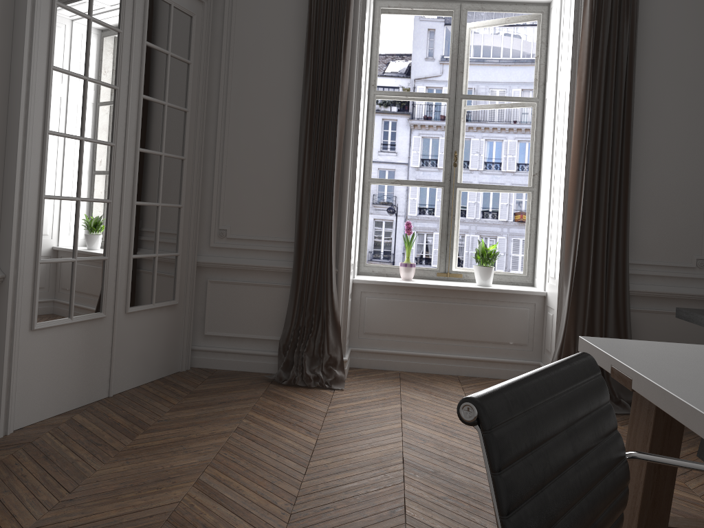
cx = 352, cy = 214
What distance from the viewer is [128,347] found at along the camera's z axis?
3785mm

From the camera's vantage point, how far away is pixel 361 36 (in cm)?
441

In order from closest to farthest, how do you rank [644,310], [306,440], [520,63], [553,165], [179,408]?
[306,440]
[179,408]
[644,310]
[553,165]
[520,63]

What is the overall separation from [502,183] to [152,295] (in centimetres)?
509

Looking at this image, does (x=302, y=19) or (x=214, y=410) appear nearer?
(x=214, y=410)

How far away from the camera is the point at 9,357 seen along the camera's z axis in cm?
295

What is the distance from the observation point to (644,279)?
4267mm

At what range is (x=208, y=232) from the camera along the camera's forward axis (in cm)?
448

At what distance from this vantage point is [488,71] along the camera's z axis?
7.85m

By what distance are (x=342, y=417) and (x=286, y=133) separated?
2045mm

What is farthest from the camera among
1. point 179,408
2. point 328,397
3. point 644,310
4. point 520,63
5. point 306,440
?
point 520,63

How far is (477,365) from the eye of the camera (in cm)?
467

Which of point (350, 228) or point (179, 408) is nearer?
point (179, 408)

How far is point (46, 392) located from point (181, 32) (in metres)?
2.40

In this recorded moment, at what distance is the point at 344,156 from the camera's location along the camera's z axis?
437 centimetres

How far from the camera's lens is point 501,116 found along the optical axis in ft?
25.7

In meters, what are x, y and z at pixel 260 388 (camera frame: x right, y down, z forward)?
(-0.60, 1.15, 4.01)

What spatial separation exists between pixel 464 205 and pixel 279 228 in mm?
3956

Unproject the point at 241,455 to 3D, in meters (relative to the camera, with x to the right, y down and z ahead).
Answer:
(-0.52, 1.14, 2.89)

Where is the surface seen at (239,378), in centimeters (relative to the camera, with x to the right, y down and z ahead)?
(-78, 114, 422)

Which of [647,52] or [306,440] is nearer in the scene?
[306,440]

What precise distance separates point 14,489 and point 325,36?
330 centimetres

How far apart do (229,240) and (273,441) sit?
176 cm
